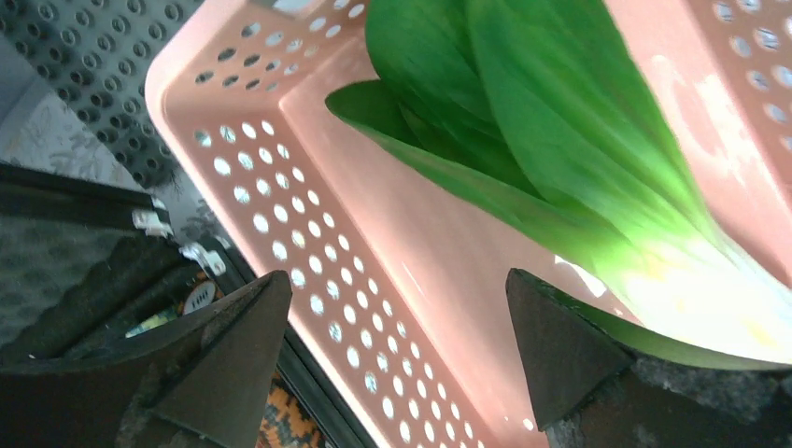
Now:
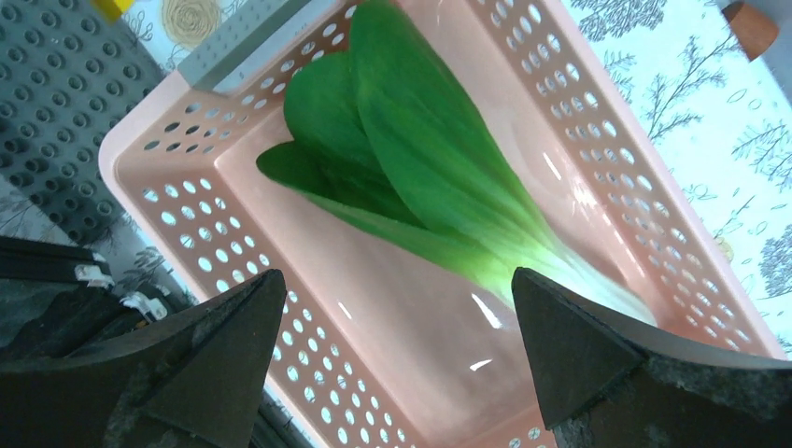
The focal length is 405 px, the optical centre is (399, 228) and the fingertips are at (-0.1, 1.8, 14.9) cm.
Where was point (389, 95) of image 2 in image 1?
[515, 7]
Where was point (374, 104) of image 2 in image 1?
[492, 18]
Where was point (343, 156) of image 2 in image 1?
[437, 94]
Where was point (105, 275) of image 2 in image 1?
[163, 223]
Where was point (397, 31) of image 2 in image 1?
out of view
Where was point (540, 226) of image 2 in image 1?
[698, 206]
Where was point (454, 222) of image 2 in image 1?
[579, 190]
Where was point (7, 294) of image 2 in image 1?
[73, 235]
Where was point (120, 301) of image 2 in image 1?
[179, 251]
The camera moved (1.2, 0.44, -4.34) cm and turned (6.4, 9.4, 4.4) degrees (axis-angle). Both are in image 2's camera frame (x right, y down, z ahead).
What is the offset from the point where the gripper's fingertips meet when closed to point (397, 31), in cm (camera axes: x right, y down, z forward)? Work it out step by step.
In image 1: out of view, so can't triangulate
Depth ≈ 18.4 cm
Right of the camera = (x - centre x) × depth / focal length = (397 - 399) × 18.4 / 405 = -0.1 cm
Down from the camera = (y - centre y) × depth / focal length = (31 - 228) × 18.4 / 405 = -9.0 cm
Offset = (right, down, depth) - fingertips = (-0.1, -9.0, 18.4) - (-0.1, 1.8, 14.9) = (0.0, -10.8, 3.5) cm
If I closed now, would that point be between the fingertips? no
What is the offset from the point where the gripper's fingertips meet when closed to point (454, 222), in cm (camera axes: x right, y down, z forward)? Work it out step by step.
In image 1: (579, 190)
Lens distortion: small
With the camera's turn undone = (579, 190) rotated by (-6.4, -9.4, -4.4) degrees = (502, 226)
Disparity in x = 502 - 454 = 48 px
Pixels from centre = 502 - 399 = 103 px
Depth = (focal length × move right - pixels from centre × move ahead) / disparity = (405 × 1.2 - 103 × (-4.34)) / 48 = (486 - (-447.02)) / 48 = 933.02 / 48 = 19.4 cm
Right of the camera = (x - centre x) × depth / focal length = (454 - 399) × 19.4 / 405 = 2.6 cm
Down from the camera = (y - centre y) × depth / focal length = (222 - 228) × 19.4 / 405 = -0.3 cm
Offset = (right, down, depth) - fingertips = (2.6, -0.3, 19.4) - (-0.1, 1.8, 14.9) = (2.7, -2.1, 4.5) cm
If I closed now, would that point be between the fingertips? no
